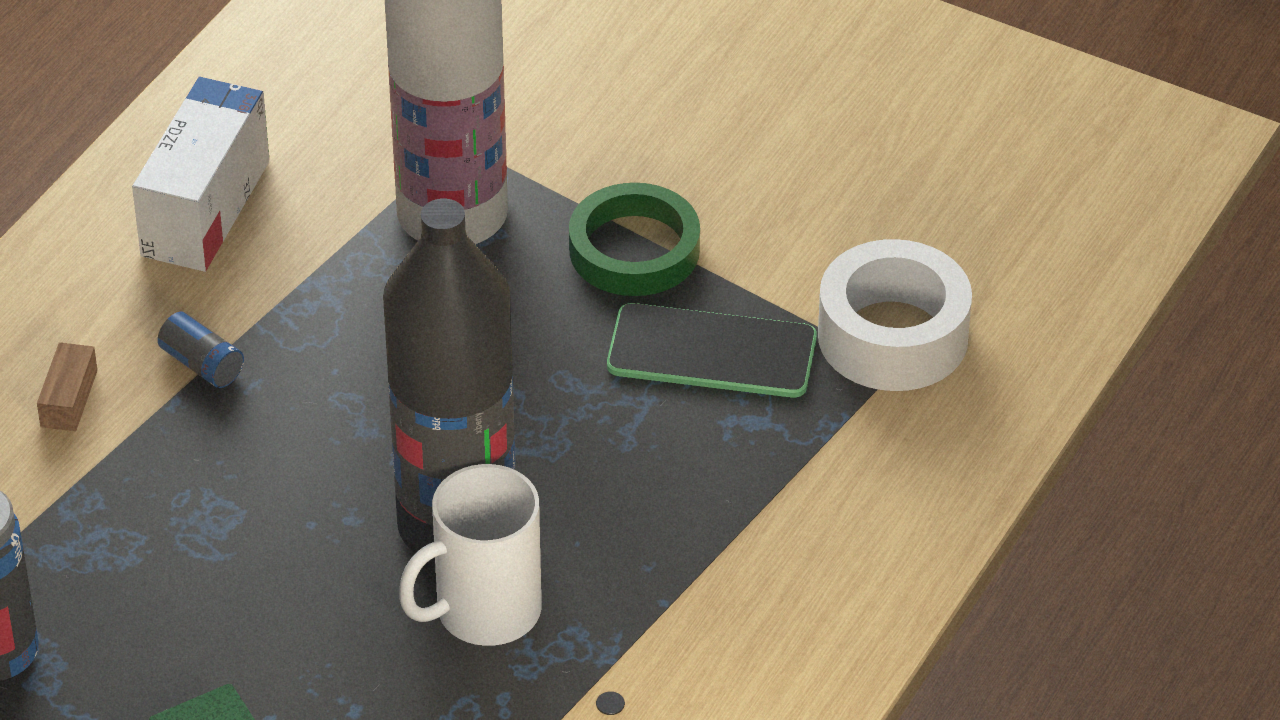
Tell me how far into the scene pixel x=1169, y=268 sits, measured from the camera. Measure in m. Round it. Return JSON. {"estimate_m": 3.1}
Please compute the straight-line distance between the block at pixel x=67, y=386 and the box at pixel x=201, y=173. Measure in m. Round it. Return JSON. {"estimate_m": 0.2}
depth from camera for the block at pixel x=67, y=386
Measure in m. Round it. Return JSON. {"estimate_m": 3.0}
